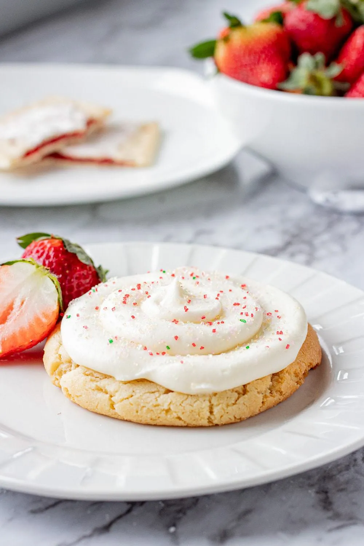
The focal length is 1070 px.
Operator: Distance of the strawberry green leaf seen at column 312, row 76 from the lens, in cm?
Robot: Approx. 53.6 cm.
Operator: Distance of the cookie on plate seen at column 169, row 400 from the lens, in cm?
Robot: Approx. 37.3 cm.
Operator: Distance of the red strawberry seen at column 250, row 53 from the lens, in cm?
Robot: Approx. 54.6 cm.
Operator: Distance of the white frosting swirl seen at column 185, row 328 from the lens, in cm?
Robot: Approx. 38.5 cm.
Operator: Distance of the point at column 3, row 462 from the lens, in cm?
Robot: Approx. 35.2 cm.
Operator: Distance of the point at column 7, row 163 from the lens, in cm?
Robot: Approx. 57.8 cm.
